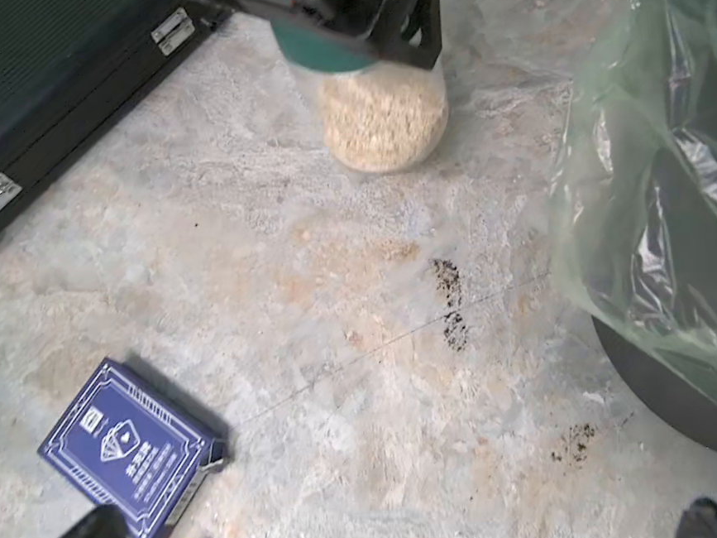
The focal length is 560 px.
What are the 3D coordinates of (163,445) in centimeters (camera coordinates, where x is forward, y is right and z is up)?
(32.8, -10.7, -9.0)

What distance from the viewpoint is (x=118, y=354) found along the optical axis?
0.375 m

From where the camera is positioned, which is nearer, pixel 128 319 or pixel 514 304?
pixel 514 304

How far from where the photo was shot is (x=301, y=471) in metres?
0.330

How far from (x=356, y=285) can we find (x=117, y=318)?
0.161 m

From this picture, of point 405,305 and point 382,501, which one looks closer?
point 382,501

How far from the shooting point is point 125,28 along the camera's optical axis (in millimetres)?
416

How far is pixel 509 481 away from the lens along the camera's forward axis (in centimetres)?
30.9

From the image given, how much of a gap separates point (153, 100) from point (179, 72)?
30mm

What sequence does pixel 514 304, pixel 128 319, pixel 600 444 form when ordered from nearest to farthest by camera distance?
1. pixel 600 444
2. pixel 514 304
3. pixel 128 319

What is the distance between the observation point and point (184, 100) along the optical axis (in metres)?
0.438

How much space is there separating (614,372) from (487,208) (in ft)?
0.394

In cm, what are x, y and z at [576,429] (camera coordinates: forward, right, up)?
(31.2, 12.2, -8.1)

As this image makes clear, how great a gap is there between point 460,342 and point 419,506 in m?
0.087

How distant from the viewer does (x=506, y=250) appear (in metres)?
0.352

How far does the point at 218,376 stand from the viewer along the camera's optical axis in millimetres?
357

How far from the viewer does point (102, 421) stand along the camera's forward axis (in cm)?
33.9

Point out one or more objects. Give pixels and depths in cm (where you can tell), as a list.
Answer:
- clear full jar [384, 158]
- dark green lid [312, 46]
- blue card box [132, 453]: 32.9 cm
